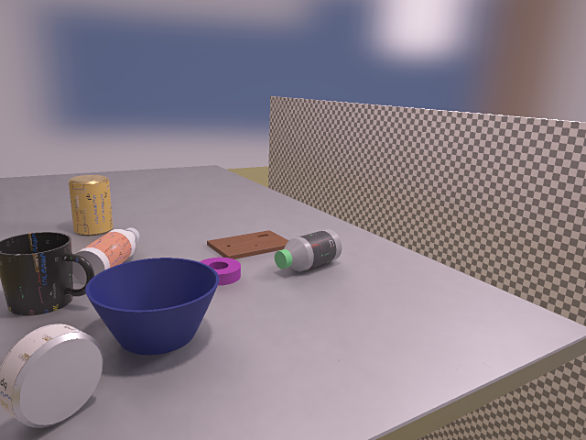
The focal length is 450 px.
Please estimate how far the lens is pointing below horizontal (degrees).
approximately 17°

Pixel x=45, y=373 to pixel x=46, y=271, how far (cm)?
approximately 23.2cm

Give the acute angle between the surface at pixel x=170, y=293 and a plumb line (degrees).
approximately 24°

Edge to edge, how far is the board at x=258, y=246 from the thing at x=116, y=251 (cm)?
approximately 12.3cm

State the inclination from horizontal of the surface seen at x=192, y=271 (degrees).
approximately 69°

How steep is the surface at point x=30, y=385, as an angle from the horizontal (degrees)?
approximately 90°

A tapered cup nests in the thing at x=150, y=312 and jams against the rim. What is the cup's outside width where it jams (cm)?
approximately 14.5cm

